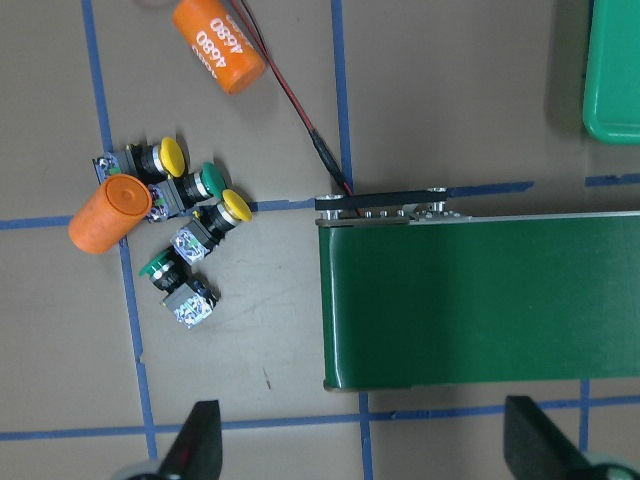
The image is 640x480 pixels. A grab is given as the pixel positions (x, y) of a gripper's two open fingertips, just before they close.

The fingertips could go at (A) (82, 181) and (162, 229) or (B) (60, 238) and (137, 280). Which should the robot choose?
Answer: A

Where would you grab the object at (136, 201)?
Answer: [[88, 188], [134, 242]]

